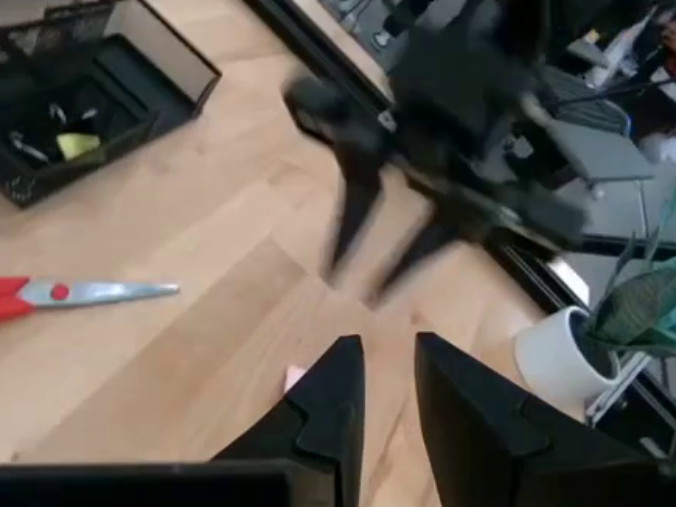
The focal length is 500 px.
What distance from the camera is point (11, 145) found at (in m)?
0.315

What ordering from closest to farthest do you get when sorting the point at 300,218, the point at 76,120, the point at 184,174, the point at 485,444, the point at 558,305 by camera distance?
the point at 485,444 < the point at 76,120 < the point at 184,174 < the point at 300,218 < the point at 558,305

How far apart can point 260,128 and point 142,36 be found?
0.137m

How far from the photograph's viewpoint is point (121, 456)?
0.925 ft

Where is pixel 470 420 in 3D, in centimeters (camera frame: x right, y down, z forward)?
(1.9, 2.4, 7.1)

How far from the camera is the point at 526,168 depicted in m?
1.063

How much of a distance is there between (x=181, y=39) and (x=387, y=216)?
0.282 metres

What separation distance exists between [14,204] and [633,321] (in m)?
0.542

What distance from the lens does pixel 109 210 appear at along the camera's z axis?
1.205ft

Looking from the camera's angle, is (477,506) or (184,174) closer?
(477,506)

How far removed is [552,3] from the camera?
0.759ft

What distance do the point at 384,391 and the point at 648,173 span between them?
3.984ft

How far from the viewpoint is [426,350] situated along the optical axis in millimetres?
95

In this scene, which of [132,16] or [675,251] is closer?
[132,16]

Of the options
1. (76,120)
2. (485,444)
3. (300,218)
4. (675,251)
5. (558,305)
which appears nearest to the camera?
(485,444)

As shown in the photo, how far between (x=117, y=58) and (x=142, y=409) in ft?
1.050

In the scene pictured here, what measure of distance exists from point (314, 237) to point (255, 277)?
0.093 m

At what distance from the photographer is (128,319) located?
1.081 feet

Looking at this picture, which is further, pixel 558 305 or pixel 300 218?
pixel 558 305

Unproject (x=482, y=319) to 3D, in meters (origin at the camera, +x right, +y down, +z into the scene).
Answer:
(0.170, 0.078, 0.588)

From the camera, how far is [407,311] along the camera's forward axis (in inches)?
20.16

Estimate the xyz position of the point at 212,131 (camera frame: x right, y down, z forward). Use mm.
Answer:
(-121, -117, 484)

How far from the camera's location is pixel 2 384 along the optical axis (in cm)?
26.7
